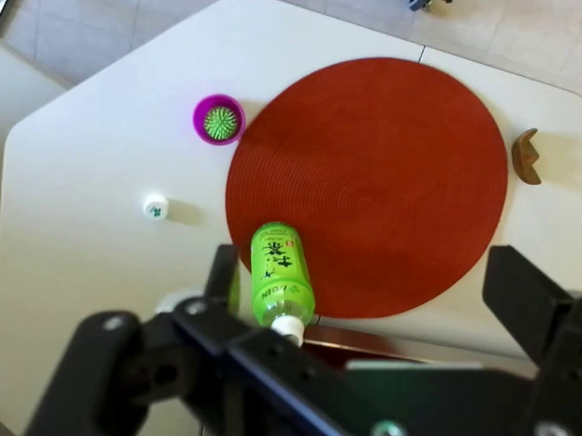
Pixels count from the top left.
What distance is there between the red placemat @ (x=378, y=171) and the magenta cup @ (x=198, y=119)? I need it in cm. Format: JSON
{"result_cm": 23}
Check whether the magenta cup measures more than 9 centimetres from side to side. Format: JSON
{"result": false}
